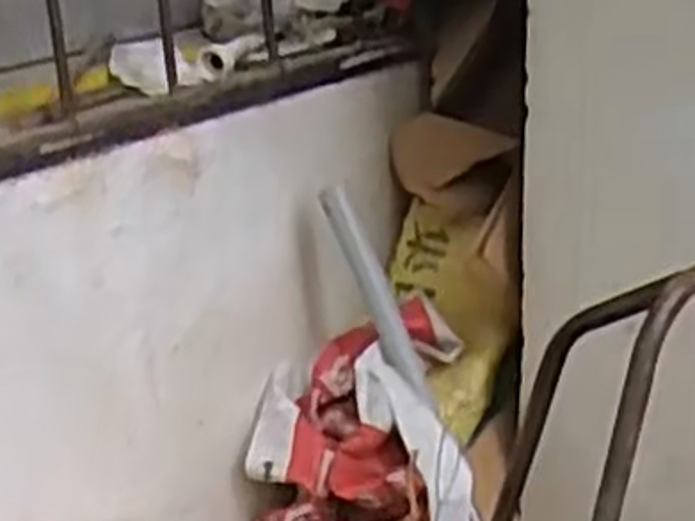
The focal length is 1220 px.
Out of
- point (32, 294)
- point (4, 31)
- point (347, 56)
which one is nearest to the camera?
point (32, 294)

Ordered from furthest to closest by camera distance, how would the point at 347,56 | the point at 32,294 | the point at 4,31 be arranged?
the point at 347,56 > the point at 4,31 > the point at 32,294

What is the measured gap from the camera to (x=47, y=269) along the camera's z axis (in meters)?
1.05

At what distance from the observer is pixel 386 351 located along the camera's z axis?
1268 mm

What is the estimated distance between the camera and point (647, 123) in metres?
1.11

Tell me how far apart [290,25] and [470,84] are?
0.704 feet

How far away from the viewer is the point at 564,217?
46.07 inches

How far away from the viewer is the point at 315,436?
1.29 metres

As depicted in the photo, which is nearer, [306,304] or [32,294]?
[32,294]

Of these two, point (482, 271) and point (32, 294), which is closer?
point (32, 294)

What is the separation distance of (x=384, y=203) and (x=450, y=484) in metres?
0.40

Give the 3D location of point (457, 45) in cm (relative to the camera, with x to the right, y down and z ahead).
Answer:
(12.2, -24.0, 137.9)

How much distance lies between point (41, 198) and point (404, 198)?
1.748 feet

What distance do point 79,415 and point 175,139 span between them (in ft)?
0.90

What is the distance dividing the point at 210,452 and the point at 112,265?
0.27 m

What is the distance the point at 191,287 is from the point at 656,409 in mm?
469

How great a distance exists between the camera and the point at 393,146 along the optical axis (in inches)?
56.44

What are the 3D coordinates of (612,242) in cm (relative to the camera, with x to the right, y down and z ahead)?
(24.5, -1.6, 114.9)

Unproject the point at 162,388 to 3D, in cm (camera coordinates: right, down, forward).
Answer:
(-18.5, 12.8, 121.6)

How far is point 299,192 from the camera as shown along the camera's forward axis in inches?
52.41

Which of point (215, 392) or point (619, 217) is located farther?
point (215, 392)

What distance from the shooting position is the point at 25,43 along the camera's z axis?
4.008 feet

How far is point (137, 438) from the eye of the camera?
3.926ft
